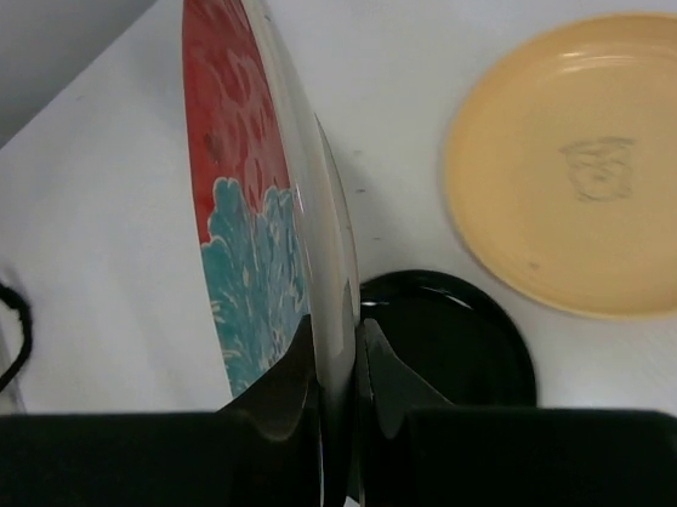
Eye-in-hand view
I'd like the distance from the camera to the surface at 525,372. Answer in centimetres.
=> Around 27.2 cm.
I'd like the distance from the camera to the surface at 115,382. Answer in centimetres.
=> Around 39.5 cm.
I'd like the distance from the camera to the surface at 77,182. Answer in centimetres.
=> Around 48.2 cm.
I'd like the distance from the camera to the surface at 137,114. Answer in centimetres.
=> Around 47.7 cm.
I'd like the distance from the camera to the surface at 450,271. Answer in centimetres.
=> Around 32.1 cm.
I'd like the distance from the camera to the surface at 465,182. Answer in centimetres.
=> Around 32.0 cm.
